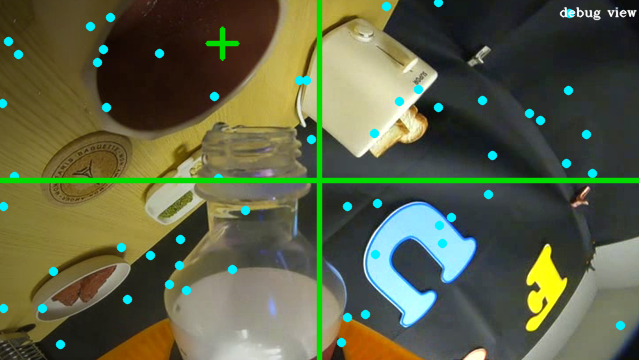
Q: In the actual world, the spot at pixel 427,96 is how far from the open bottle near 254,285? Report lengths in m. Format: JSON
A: {"answer_m": 0.928}
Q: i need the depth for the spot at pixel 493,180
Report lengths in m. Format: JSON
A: {"answer_m": 0.837}
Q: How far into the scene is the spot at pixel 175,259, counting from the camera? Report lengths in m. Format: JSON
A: {"answer_m": 0.586}
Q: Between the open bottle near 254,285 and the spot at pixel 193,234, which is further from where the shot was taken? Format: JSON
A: {"answer": "spot at pixel 193,234"}
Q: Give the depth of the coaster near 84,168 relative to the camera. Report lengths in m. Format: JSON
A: {"answer_m": 0.186}
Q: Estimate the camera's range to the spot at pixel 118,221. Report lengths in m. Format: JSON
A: {"answer_m": 0.310}
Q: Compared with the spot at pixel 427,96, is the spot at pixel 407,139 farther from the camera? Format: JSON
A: {"answer": false}
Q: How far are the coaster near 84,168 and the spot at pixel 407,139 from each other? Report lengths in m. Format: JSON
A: {"answer_m": 0.511}
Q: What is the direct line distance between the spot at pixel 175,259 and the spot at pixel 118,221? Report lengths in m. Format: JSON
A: {"answer_m": 0.321}
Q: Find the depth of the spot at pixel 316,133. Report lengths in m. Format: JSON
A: {"answer_m": 0.748}
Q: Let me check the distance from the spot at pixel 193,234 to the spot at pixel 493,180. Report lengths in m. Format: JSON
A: {"answer_m": 0.906}
